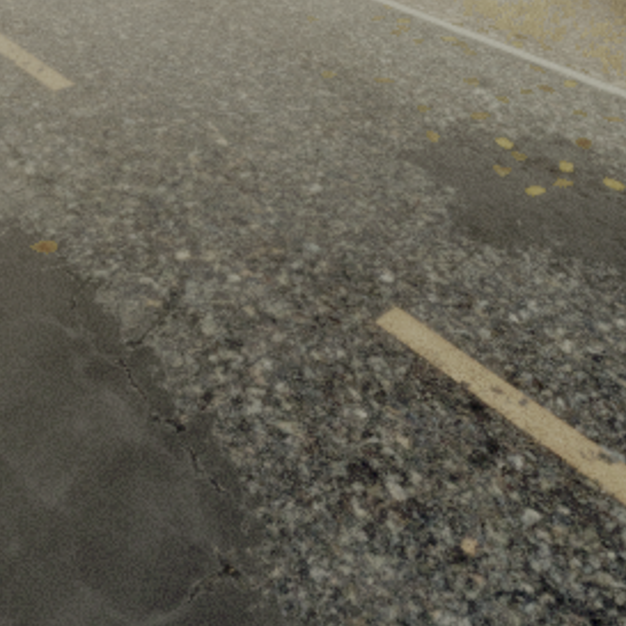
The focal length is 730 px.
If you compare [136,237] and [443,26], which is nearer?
[136,237]

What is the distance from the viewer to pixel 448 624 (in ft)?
9.52

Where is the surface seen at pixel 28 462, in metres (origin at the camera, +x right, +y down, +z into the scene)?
(-1.23, 0.62, 3.42)

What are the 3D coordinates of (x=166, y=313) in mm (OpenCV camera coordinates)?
(-777, -29, 4026)

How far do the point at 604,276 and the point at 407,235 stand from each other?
1.18 metres

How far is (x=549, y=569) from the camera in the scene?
119 inches

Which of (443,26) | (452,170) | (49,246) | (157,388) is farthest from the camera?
(443,26)

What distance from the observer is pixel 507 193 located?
4.82m

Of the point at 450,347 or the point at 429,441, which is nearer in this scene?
the point at 429,441

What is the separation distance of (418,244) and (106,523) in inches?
90.3

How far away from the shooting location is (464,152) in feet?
17.0

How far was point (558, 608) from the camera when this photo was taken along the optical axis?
9.62 feet

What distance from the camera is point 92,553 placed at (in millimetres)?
3133

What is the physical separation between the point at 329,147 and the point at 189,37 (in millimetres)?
2267

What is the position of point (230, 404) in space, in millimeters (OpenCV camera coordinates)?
(-381, 403, 3605)

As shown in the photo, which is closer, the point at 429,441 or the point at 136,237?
the point at 429,441

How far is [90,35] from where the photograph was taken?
6.51m

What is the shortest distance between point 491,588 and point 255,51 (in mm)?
4928

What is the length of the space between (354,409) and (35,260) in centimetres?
209

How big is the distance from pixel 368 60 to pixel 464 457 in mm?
4119

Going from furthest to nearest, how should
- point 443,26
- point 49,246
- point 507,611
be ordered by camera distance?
1. point 443,26
2. point 49,246
3. point 507,611

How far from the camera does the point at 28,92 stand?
5717 millimetres

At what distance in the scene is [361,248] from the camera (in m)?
4.39
